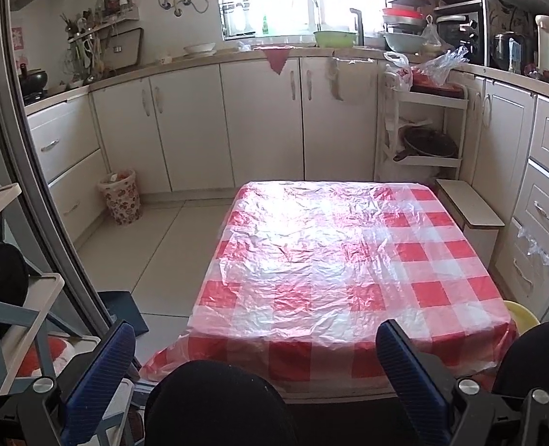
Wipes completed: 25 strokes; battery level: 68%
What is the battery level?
The battery level is 68%.
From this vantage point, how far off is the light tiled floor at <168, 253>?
In camera coordinates, the light tiled floor at <168, 253> has a depth of 1.25 m.
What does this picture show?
It shows a kitchen with a table under a red and white checked cover, surrounded by white cabinets, with parts of a gripper at the bottom edge.
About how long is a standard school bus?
A full-size school bus is roughly 11 to 12 metres long.
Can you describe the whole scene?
A table with a shiny red and white checked cover stands in the middle of a kitchen with a pale tiled floor. White cabinets and drawers line the walls, and the counters hold bowls, a green basin and other kitchen items. Dark gripper parts reach in from the bottom of the view.
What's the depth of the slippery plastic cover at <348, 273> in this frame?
From the viewpoint of this photo, the slippery plastic cover at <348, 273> is 0.47 m away.
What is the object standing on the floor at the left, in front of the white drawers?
A small patterned waste bin
